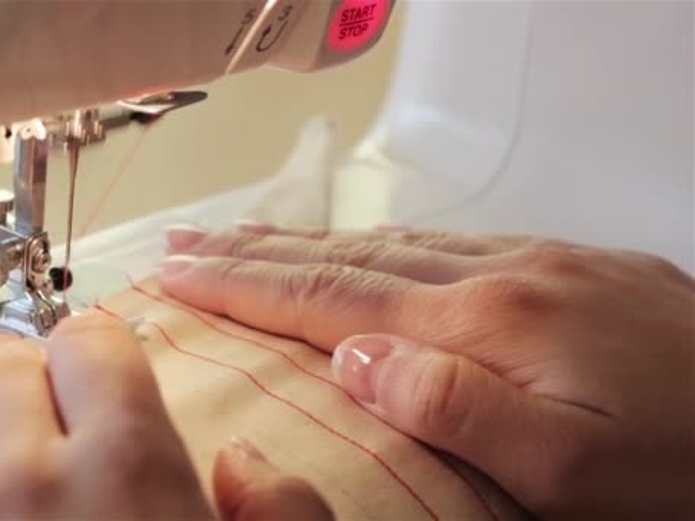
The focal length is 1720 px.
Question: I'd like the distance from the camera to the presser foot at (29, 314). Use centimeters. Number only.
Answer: 36.6

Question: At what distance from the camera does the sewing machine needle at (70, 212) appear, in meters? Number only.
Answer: 0.372

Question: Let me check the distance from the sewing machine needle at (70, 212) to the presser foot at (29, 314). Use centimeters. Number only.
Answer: 2.4

